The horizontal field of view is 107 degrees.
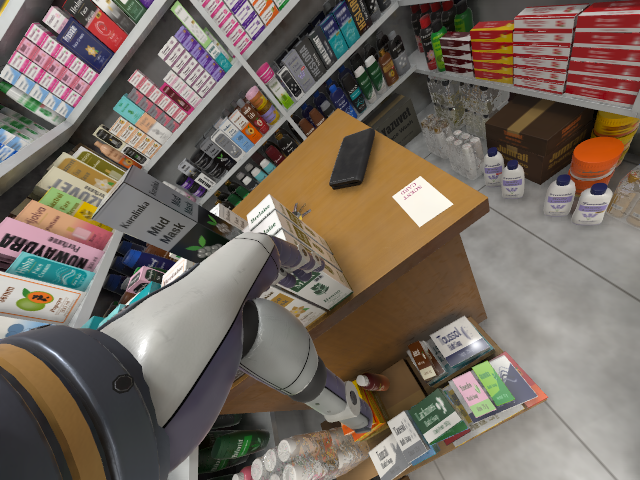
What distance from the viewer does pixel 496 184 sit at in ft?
3.540

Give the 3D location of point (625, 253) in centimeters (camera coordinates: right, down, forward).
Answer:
(98.9, 4.4, 76.4)

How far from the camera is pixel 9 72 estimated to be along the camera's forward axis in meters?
0.810

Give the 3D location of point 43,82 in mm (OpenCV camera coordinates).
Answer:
(-998, -568, 851)

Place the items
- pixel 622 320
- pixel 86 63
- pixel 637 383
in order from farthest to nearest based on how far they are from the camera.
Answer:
pixel 86 63
pixel 622 320
pixel 637 383

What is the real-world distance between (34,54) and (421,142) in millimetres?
1756

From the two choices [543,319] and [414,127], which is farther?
[414,127]

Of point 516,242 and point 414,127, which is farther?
point 414,127

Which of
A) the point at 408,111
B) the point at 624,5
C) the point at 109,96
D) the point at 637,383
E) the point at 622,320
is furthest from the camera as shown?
the point at 408,111

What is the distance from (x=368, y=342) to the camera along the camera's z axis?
0.620 meters

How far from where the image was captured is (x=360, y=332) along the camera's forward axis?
560 mm

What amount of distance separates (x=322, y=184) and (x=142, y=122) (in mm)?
961

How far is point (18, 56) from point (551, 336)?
2006 mm

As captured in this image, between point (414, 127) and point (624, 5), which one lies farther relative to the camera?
point (414, 127)

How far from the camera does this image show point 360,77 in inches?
47.52

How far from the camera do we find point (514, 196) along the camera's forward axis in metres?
1.012

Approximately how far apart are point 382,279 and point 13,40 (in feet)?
4.731

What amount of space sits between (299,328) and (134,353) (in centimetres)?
5.9

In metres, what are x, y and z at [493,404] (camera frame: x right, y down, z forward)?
(0.383, 0.363, 0.521)

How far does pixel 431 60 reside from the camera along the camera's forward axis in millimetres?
1154

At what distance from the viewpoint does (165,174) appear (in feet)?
4.352

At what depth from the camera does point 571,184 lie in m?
0.779

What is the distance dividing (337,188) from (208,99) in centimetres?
88.7
